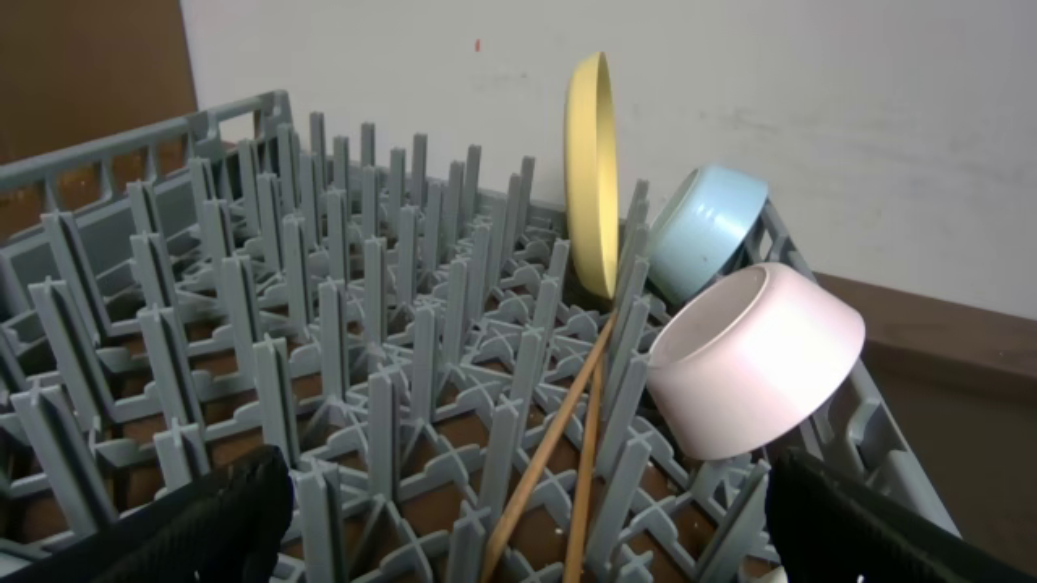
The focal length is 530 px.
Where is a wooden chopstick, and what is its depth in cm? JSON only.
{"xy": [580, 504], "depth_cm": 25.7}
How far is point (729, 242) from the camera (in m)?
0.371
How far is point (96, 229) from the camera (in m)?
0.354
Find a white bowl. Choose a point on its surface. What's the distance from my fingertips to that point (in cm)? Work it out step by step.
Where the fingertips would meet: at (517, 478), depth ≈ 9.5 cm
White bowl: at (754, 353), depth ≈ 24.1 cm
Ahead = object depth - fingertip depth = 24.1 - 9.5 = 14.6 cm
Right of the fingertips ≈ 10.7 cm
Down from the fingertips ≈ -0.5 cm
Distance = sqrt(ahead^2 + right^2 + down^2) = sqrt(14.6^2 + 10.7^2 + (-0.5)^2) = 18.1 cm
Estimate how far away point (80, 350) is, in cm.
25.4
